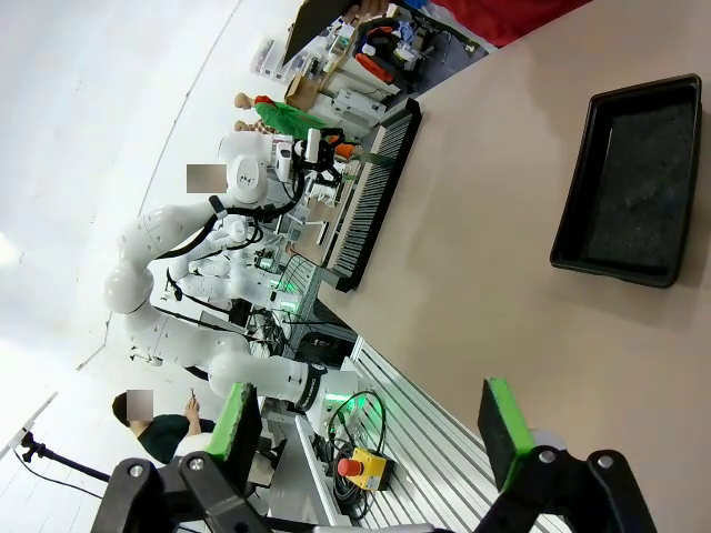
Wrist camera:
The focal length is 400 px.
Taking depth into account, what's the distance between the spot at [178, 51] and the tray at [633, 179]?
587.5 centimetres.
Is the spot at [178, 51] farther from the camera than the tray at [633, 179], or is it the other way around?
The spot at [178, 51].
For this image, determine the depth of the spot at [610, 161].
32.4 centimetres.
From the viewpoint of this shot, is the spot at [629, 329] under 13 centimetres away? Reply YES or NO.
NO.
